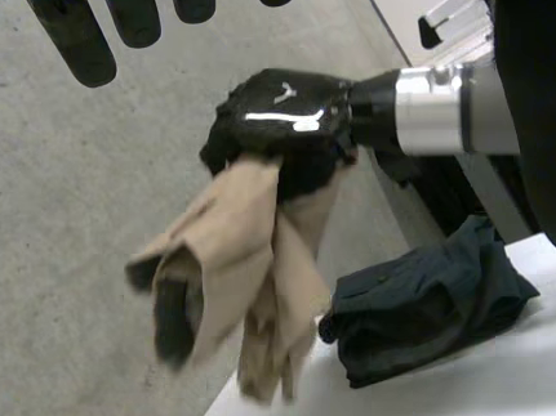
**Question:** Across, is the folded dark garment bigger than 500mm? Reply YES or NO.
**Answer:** NO.

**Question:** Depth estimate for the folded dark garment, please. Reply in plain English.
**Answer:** It's 548mm away.

